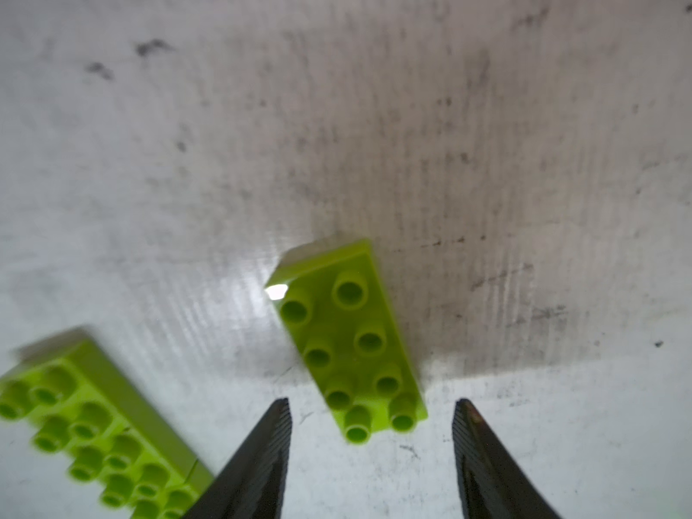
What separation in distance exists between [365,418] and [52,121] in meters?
0.116

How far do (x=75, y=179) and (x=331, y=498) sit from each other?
0.147 meters

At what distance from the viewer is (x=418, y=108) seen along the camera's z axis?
0.075 meters

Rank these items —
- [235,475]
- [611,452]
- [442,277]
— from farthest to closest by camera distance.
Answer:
[611,452] → [442,277] → [235,475]

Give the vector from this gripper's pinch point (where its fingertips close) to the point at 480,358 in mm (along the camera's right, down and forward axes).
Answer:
(40, -15, 8)

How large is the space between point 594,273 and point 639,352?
4.1cm

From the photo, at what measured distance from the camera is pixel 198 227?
0.090m

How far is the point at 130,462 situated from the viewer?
0.109 metres

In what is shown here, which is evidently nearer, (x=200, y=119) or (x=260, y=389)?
(x=200, y=119)

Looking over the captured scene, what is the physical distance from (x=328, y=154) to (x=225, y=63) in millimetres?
31

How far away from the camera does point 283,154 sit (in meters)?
0.081

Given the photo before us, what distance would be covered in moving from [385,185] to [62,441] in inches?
5.30

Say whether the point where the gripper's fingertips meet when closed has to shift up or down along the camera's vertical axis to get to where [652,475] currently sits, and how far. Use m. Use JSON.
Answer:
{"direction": "down", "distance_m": 0.046}

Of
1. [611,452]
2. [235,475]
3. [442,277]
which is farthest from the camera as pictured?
[611,452]

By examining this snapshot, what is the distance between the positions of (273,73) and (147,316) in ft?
0.269

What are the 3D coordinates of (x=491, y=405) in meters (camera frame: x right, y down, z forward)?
(0.058, 0.054, 0.111)

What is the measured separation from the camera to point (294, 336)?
0.285ft

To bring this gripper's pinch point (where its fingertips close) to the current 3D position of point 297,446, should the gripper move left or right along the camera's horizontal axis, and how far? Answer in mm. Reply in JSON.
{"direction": "left", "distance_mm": 29}

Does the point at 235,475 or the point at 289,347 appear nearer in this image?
the point at 235,475

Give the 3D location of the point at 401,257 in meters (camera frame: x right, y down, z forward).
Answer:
(0.018, -0.001, 0.090)

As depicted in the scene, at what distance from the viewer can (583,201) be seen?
81 mm

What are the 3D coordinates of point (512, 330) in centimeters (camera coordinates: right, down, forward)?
(5.9, 2.3, 9.8)

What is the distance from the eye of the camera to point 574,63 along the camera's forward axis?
0.068 meters

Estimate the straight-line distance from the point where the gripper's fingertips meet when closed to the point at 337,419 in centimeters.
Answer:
1.2

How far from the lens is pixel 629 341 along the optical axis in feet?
0.321

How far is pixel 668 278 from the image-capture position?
0.088 metres

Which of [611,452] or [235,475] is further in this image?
[611,452]
